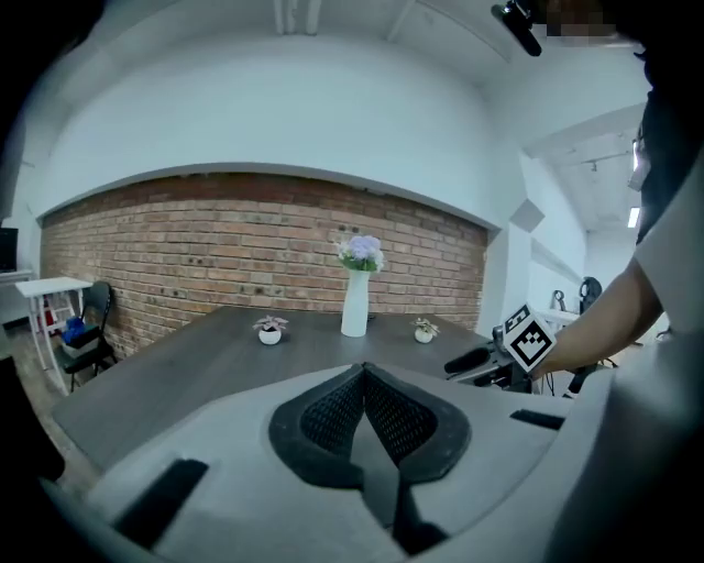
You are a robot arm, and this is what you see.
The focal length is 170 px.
The distance between the lens and the point at column 355, row 148 is 65 centimeters.
From the lens, the point at column 210, row 341 is about 37 centimeters away.
The point at column 418, row 183 has a depth from the camera of 75 centimeters.
Of the point at column 323, row 195 and the point at column 413, row 207, the one farther from the camera is the point at column 413, row 207.
From where the picture was taken, the point at column 428, row 243 is about 95 centimeters away.
